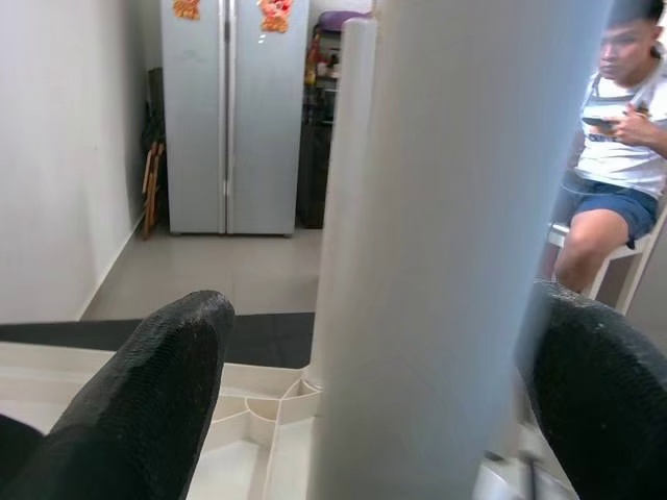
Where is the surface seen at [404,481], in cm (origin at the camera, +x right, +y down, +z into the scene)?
(1.3, 4.3, 7.8)

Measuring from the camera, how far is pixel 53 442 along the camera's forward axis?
59 mm

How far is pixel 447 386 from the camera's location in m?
0.07

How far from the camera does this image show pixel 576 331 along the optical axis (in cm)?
7.5

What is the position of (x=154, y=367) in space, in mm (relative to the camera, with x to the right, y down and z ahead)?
(-30, 19, 69)

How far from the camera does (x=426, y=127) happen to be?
63mm

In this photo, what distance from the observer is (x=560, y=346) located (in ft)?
0.25

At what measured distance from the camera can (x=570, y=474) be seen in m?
0.08

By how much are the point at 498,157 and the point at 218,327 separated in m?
0.06

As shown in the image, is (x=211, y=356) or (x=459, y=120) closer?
(x=459, y=120)

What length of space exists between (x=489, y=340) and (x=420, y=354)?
0.51 inches

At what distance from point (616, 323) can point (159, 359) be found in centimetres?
7.8

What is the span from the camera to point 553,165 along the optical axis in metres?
0.07

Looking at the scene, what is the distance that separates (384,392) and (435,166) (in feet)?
0.12

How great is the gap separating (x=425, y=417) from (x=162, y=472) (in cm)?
4.2

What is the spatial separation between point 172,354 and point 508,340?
5.9 centimetres

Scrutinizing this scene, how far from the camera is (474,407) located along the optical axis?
0.240 feet

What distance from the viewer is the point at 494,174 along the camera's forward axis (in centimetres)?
6.4

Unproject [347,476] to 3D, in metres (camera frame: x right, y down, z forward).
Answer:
(0.002, 0.044, 0.082)
